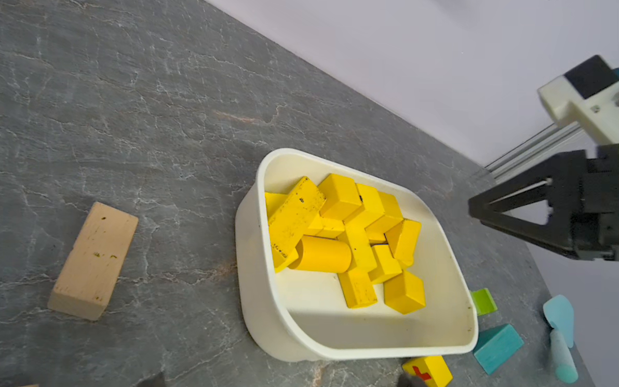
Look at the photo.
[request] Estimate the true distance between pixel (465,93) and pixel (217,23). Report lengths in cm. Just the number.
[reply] 50.1
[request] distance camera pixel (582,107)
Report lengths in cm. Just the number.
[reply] 29.2
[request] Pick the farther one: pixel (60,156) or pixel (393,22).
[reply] pixel (393,22)
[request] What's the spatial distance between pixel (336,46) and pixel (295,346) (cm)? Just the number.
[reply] 48.7
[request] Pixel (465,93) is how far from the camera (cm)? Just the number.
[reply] 72.5
